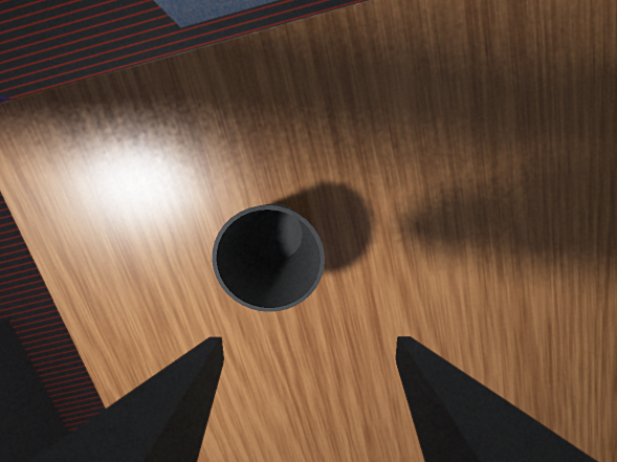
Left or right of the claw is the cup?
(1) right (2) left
2
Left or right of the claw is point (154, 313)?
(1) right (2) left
2
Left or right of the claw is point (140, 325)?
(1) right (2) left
2
